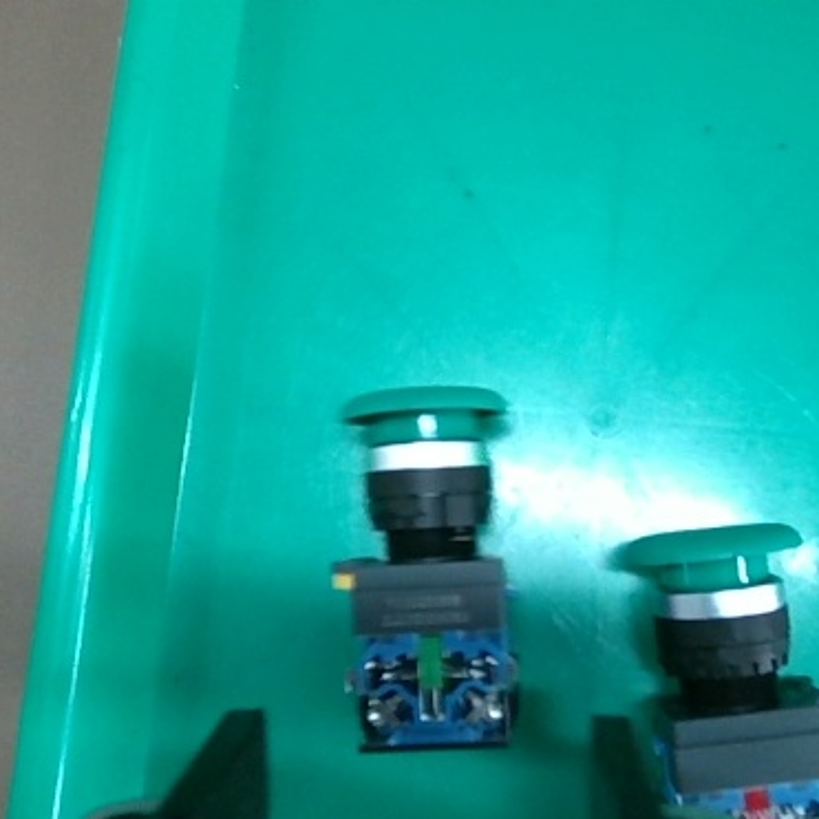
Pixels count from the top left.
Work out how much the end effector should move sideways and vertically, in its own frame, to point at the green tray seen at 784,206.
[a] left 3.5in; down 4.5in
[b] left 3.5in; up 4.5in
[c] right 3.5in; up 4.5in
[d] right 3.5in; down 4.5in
c
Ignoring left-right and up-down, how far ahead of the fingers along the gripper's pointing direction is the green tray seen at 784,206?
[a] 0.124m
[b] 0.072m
b
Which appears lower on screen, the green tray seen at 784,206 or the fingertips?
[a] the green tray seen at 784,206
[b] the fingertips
b
